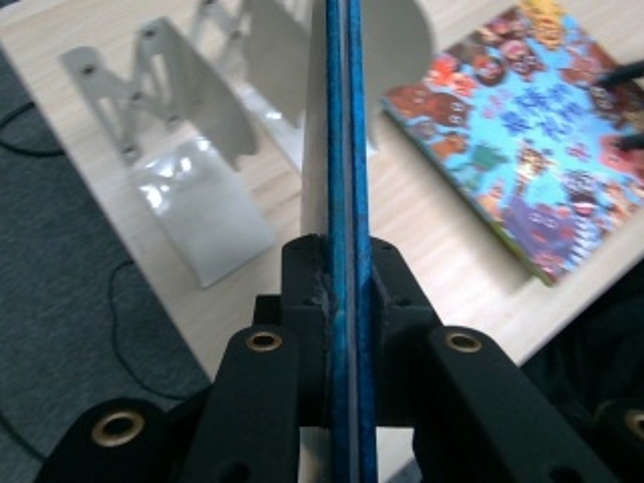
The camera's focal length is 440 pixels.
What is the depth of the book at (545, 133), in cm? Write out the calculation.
True span ≈ 25.5 cm
Endpoints: (462, 41), (624, 220)
Span in pixels = √((624 - 462)² + (220 - 41)²) = 241 px
Depth = focal length · true span / span in pixels = 440 · 25.5 / 241 = 46.6 cm
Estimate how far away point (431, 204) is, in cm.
46.0
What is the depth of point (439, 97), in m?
0.461
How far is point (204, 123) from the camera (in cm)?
39.0
